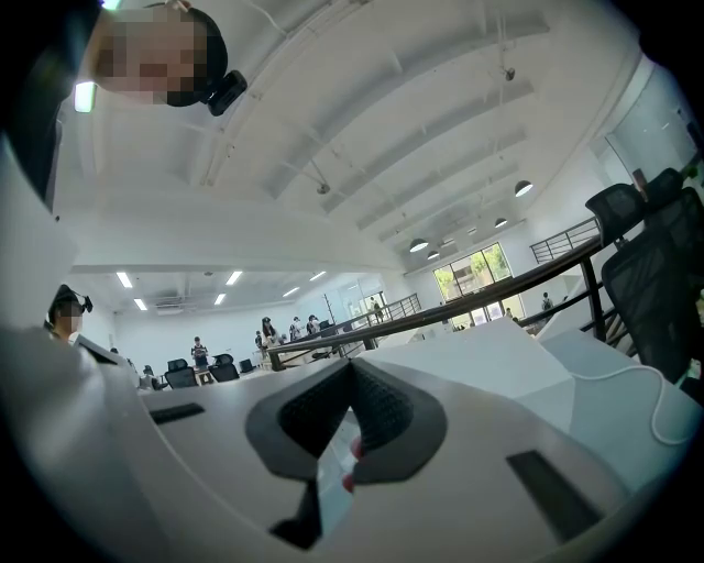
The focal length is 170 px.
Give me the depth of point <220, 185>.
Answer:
About 206cm.
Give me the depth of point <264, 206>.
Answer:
About 275cm.
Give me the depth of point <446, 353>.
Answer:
About 31cm.
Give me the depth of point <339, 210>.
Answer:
About 393cm.
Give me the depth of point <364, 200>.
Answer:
About 385cm.
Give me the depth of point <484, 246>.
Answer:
About 473cm.
